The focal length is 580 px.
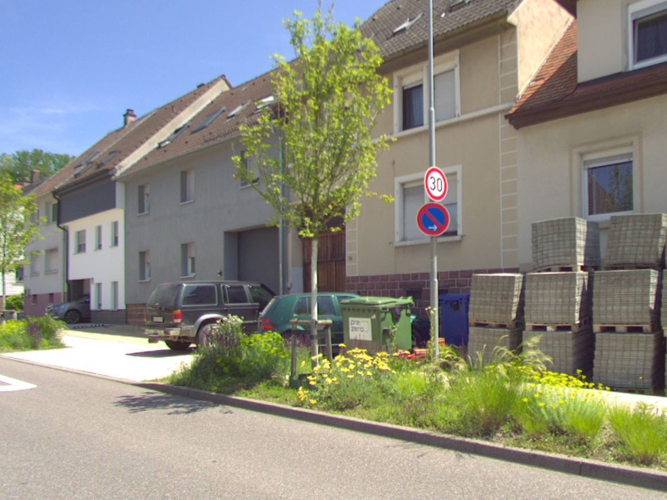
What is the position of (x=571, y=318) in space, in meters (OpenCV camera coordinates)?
(3.60, 1.01, 8.34)

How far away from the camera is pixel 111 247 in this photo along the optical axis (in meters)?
28.8

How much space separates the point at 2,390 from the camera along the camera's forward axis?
10.2 metres

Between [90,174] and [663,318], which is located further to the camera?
[90,174]

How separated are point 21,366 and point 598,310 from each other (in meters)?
12.6

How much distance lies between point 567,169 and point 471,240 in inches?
109

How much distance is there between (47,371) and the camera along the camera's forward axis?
41.9 feet

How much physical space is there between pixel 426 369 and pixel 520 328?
101 inches

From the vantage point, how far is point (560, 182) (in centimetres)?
1181

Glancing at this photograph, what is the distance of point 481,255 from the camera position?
1321cm

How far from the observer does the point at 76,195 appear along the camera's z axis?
31.0 metres

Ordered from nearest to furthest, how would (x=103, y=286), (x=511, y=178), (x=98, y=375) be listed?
(x=98, y=375) → (x=511, y=178) → (x=103, y=286)

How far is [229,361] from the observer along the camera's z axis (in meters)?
9.07

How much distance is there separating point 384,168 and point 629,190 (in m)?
6.49

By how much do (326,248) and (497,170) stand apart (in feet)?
21.8

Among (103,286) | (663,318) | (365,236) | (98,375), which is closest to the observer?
(663,318)

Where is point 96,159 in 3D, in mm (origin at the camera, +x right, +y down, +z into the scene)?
(-13377, -4974, 35402)

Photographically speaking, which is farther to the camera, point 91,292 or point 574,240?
point 91,292

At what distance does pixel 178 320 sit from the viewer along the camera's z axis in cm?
1416

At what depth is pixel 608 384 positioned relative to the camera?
25.5ft

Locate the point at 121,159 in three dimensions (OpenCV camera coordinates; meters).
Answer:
(-9.52, -3.98, 28.14)

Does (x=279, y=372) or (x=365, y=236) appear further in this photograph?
(x=365, y=236)

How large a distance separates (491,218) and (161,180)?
52.9 ft
